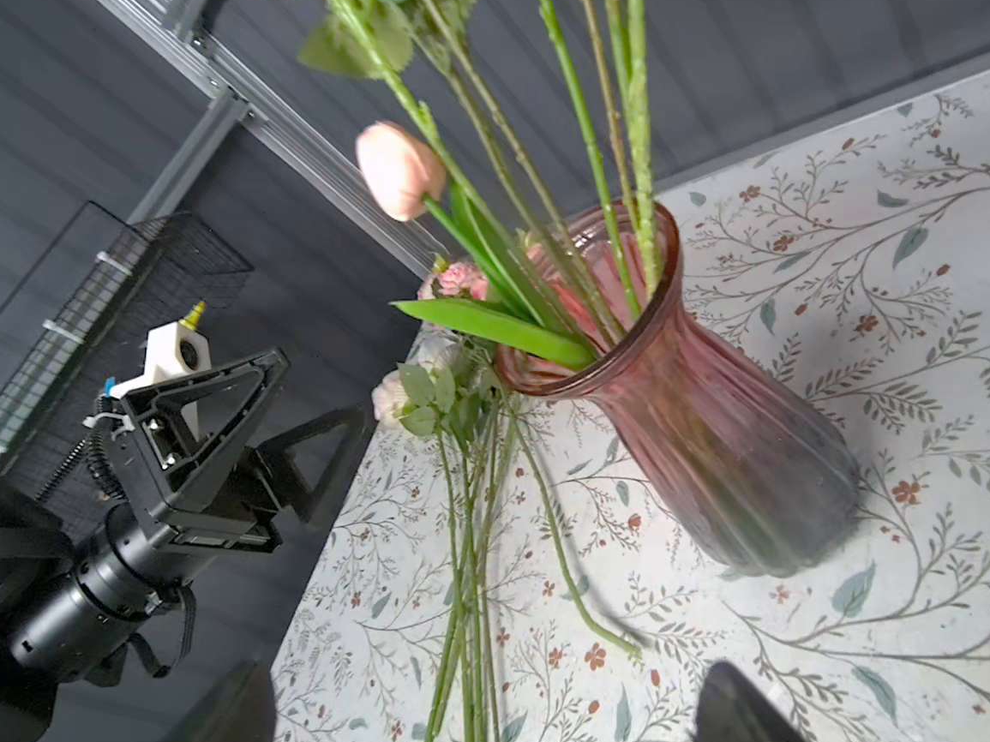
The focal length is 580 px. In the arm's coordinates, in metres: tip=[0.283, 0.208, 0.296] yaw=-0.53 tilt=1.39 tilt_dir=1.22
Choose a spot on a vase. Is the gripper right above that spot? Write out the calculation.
Vase: pixel (746, 461)
Where the gripper would land: below the picture
Gap right in the picture: about 0.016 m
Gap up in the picture: about 0.144 m
Picture right, in the arm's axes = (cos(yaw), sin(yaw)) = (cos(-0.53), sin(-0.53)) = (0.863, -0.506)
Picture up, in the arm's axes = (-sin(yaw), cos(yaw)) = (0.506, 0.863)
Move = gap right * picture right + gap up * picture up = 0.016 * (0.863, -0.506) + 0.144 * (0.506, 0.863) = (0.087, 0.116) m
Goal = tip + move = (0.283, 0.208) + (0.087, 0.116) = (0.370, 0.324) m
Length of the move = sqrt(0.087^2 + 0.116^2) = 0.145 m
Lined up (within 0.02 m)? 0.145 >= 0.02, so no
